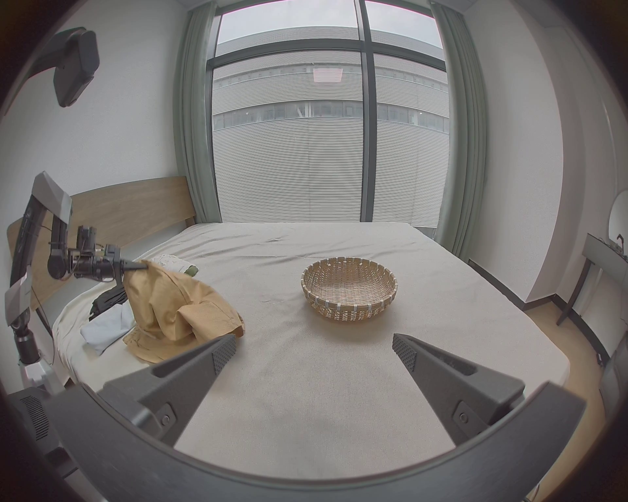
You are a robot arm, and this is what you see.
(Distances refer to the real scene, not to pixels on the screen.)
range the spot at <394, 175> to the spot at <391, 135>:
322 mm.
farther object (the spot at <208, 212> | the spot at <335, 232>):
The spot at <208, 212>.
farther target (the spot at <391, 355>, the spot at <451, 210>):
The spot at <451, 210>.
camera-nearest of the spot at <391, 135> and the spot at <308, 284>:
The spot at <308, 284>.
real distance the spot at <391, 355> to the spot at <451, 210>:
1453 mm.
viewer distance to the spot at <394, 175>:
1244 mm.
